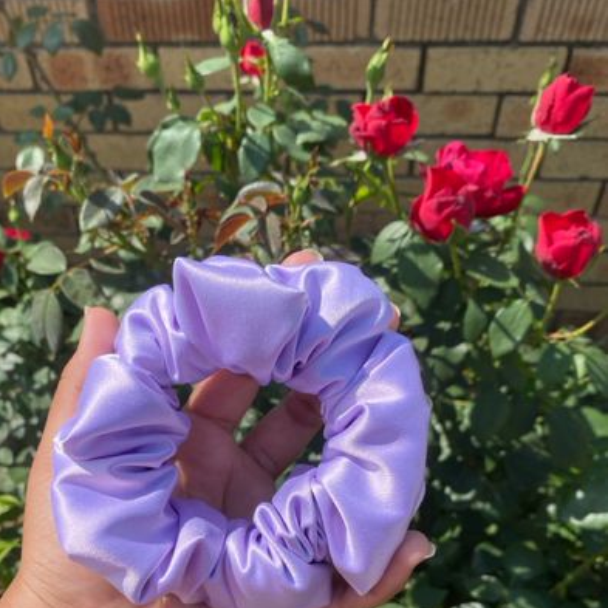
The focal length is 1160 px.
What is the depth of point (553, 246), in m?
1.223
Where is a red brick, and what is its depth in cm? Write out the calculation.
Position in the image: (446, 16)
Edges: (375, 16), (515, 14)
Size in pixels = √((515 - 375)² + (16 - 14)²) = 140 px
Real size ≈ 21.0 cm
Distance from the camera = focal length × real size / size in pixels = 1160 × 21.0 / 140 = 174.0 cm
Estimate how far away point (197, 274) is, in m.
1.085
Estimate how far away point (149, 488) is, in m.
1.087
